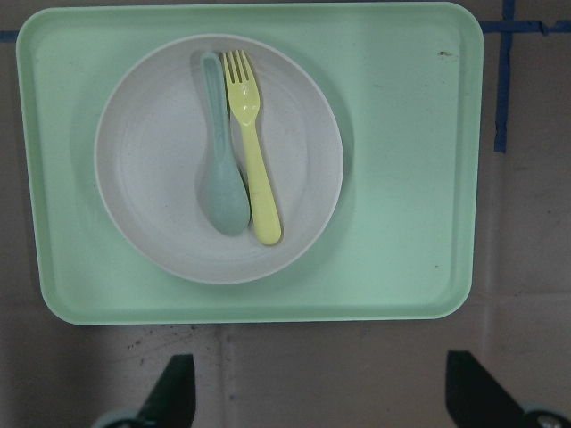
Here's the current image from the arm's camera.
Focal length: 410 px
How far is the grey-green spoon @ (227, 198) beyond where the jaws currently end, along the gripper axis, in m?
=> About 0.201 m, forward only.
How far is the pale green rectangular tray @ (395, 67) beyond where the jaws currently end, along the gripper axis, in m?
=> About 0.202 m, forward only.
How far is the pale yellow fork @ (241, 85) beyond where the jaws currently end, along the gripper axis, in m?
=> About 0.189 m, forward only.
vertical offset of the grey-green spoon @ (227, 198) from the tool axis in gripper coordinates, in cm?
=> The gripper should go 5.4 cm up.
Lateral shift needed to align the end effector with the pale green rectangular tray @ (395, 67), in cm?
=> Close to 7.8 cm right.
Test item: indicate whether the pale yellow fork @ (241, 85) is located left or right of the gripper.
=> Left!
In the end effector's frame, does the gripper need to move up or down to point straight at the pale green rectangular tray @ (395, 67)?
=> Move up.
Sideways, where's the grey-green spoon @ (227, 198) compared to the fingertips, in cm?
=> 6.5 cm left, roughly.
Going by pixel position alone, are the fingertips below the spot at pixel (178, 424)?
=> No.
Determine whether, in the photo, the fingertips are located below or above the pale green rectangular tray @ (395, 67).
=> The fingertips appear below the pale green rectangular tray @ (395, 67) in the photo.
